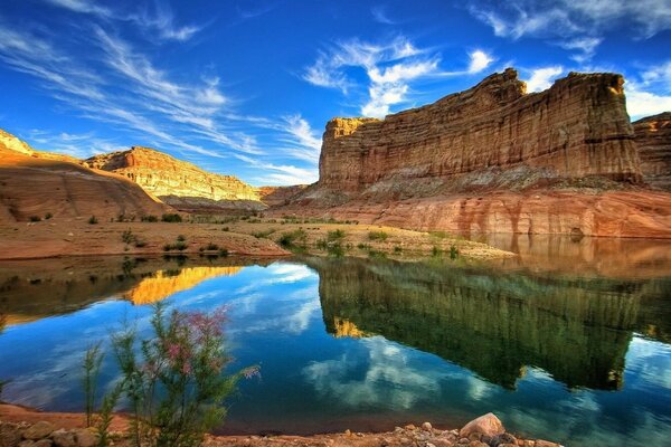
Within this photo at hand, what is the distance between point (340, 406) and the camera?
22.4 feet

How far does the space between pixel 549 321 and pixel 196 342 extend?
11.9 m

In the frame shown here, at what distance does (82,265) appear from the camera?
2322 centimetres

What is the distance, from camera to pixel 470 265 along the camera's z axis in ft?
80.8

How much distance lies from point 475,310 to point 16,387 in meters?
13.2

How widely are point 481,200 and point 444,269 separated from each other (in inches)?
1660

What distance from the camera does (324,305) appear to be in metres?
15.0

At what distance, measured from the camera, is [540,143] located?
6688 centimetres

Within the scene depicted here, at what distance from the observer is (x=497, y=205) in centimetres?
5803

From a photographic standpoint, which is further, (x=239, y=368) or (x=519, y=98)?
(x=519, y=98)

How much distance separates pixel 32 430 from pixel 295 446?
135 inches

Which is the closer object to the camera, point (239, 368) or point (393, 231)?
point (239, 368)

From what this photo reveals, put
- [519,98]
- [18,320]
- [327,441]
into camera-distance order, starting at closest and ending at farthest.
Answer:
[327,441] → [18,320] → [519,98]

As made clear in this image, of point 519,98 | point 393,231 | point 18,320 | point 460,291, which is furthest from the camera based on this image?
point 519,98

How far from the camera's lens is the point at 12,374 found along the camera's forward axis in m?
7.82

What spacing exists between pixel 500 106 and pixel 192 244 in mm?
73127

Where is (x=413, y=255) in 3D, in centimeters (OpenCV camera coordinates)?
(670, 275, 3156)

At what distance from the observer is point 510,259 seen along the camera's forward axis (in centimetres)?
2712

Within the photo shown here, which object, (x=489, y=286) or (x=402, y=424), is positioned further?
(x=489, y=286)

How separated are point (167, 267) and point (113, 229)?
12.9 metres

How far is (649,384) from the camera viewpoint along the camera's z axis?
804 cm

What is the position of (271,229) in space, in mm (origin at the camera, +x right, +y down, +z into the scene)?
(-7824, 748, 44531)

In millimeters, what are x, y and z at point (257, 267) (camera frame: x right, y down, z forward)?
(-5260, 2989, 24766)
